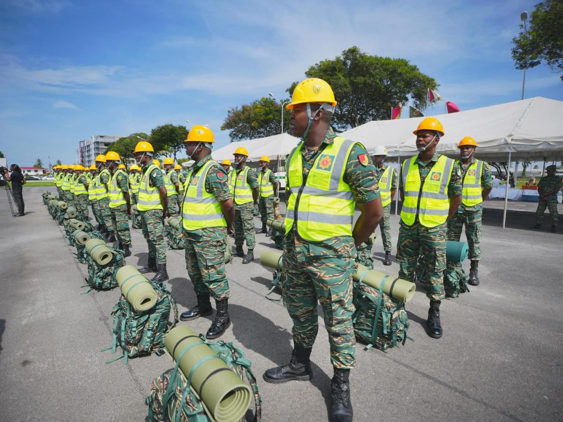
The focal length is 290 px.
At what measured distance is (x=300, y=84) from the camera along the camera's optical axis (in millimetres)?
2154

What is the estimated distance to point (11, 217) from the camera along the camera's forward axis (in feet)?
42.0

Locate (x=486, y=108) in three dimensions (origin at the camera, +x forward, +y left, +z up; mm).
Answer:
(11758, -8158, 4096)

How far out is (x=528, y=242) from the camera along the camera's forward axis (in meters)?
7.73

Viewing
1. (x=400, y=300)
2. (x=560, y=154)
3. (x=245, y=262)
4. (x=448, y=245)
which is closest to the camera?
(x=400, y=300)

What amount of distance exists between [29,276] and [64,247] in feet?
7.69

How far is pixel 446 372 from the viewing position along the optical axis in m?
2.70

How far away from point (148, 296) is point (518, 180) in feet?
171

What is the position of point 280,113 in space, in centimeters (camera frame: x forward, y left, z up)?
(3315, 16, 1120)

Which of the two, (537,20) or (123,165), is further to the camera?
(537,20)

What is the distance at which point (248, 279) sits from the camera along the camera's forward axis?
5.20m

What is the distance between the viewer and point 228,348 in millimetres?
2177

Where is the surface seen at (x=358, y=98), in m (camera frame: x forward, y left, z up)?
(26.15, -6.81, 10.05)

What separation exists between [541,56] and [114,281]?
22.3 m

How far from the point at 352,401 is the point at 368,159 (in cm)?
192

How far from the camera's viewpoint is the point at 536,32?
15.1 meters

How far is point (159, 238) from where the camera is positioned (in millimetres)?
5087

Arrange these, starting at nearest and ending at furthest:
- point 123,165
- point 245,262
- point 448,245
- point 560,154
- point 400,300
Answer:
1. point 400,300
2. point 448,245
3. point 245,262
4. point 123,165
5. point 560,154

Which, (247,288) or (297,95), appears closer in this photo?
(297,95)

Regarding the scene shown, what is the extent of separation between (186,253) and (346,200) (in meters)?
2.25

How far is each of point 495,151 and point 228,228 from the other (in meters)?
9.44

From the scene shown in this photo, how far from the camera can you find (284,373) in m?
2.55
